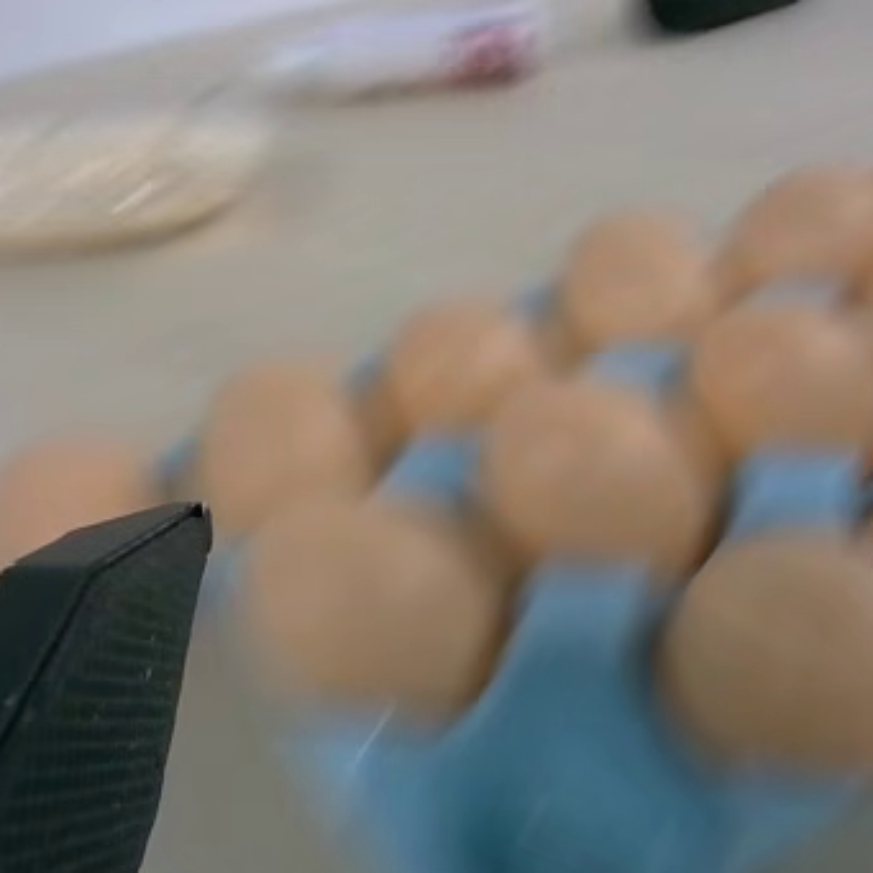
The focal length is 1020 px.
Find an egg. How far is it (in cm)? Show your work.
Location: (282, 436)
Edges: (196, 466), (360, 412)
Size in pixels = √((360 − 196)² + (466 − 412)²) = 173 px
True size ≈ 3.4 cm
Depth = focal length × true size ÷ size in pixels = 1020 × 3.4 ÷ 173 = 20.0 cm
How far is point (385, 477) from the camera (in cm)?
18.6
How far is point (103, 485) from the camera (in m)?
0.203
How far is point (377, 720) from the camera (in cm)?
14.8
